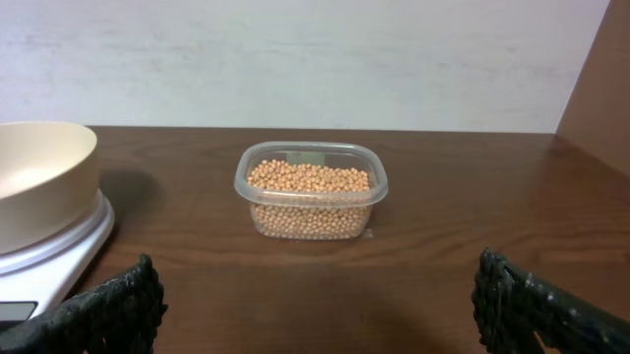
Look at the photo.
**distance camera the surface at (98,312)
Report lengths in millimetres.**
around 73 mm

**Identify the one closer to the camera: the surface at (590,164) or the surface at (244,265).**
the surface at (244,265)

**Can you tell how far the surface at (404,231) is from the camera? Report lengths in millimetres.**
around 371 mm

**Roughly how far is the surface at (344,253) from the surface at (98,312) in the actual scene? Report lengths in millimetres.**
around 281 mm

**What is the depth value of the surface at (292,252)? Report lengths in millimetres.**
around 336 mm

**Report the point-to-point distance between the surface at (404,231) and the surface at (244,265). Report lengths in millimetres.**
around 184 mm

